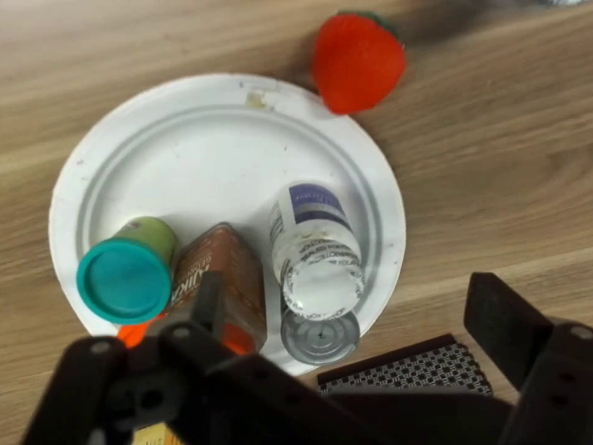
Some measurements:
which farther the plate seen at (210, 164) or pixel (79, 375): plate seen at (210, 164)
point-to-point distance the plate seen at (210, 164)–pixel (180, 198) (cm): 3.0
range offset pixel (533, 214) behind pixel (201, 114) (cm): 6.6
